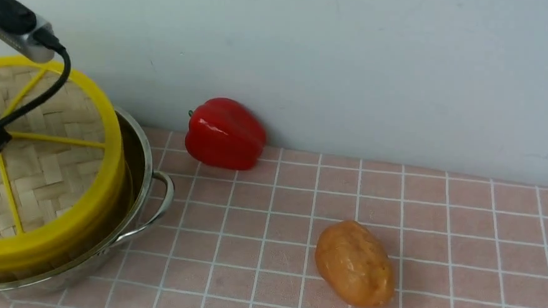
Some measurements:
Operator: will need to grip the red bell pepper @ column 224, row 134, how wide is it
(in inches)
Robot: 3.7 inches
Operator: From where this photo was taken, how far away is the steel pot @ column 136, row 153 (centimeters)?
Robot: 62.2 centimeters
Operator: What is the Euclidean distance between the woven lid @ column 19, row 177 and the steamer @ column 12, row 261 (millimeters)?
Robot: 87 millimeters
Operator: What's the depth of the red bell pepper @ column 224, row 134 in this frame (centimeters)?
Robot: 63.9 centimeters
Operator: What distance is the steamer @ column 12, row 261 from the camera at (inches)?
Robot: 20.8 inches
